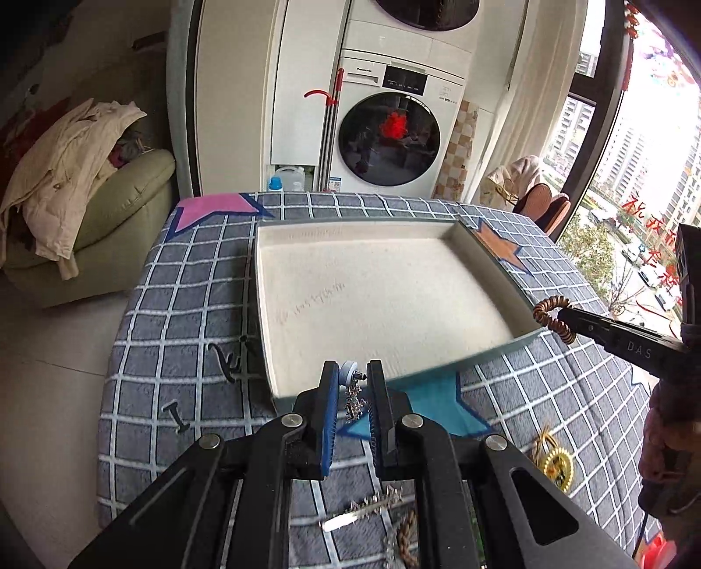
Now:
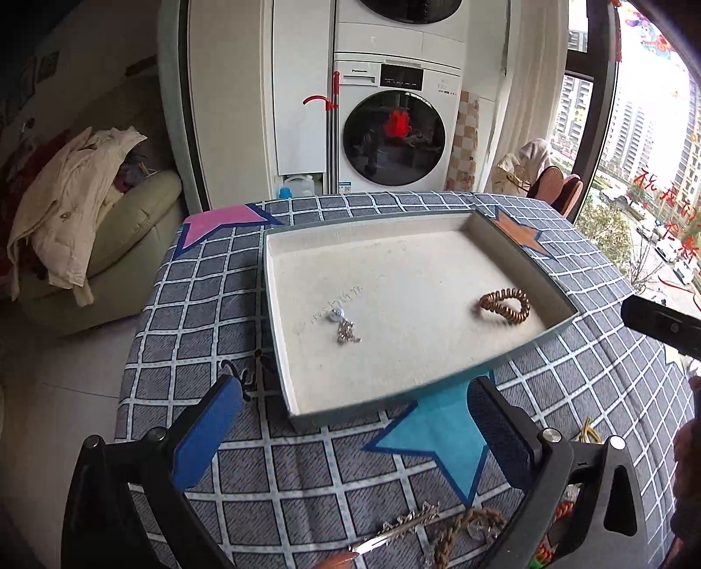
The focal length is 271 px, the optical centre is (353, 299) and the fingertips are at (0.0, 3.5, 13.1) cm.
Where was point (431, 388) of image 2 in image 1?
[400, 383]
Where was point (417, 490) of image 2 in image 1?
[383, 475]
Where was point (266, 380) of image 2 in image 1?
[250, 364]
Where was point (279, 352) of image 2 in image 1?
[264, 338]
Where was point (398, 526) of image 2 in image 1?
[364, 506]
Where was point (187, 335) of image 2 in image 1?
[176, 316]
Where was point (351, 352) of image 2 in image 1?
[330, 344]
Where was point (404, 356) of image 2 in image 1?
[378, 351]
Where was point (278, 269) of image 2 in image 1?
[267, 260]
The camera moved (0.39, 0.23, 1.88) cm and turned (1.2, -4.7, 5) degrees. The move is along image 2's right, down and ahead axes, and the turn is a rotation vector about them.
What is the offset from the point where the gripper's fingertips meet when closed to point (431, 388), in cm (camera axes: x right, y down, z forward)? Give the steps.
Match in image 1: (400, 383)
Lens distortion: small
With the camera's turn undone = (400, 383) rotated by (-1.2, 4.7, -5) degrees = (431, 385)
Parallax in y = 385 - 388 = -3 px, too small to triangulate
Estimated depth ≈ 17.6 cm
Right of the camera ≈ 5.4 cm
Down from the camera ≈ 6.2 cm
Offset = (right, down, depth) - fingertips = (5.4, 6.2, 17.6) - (0.0, 3.5, 13.1) = (5.4, 2.7, 4.5) cm
Between the fingers? no
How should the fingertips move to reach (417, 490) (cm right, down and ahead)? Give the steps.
Match in image 1: (383, 475)
Lens distortion: too large to triangulate
Estimated depth ≈ 14.3 cm
Right of the camera ≈ 4.3 cm
Down from the camera ≈ 12.7 cm
Offset = (right, down, depth) - fingertips = (4.3, 12.7, 14.3) - (0.0, 3.5, 13.1) = (4.3, 9.2, 1.2) cm
Between the fingers? no
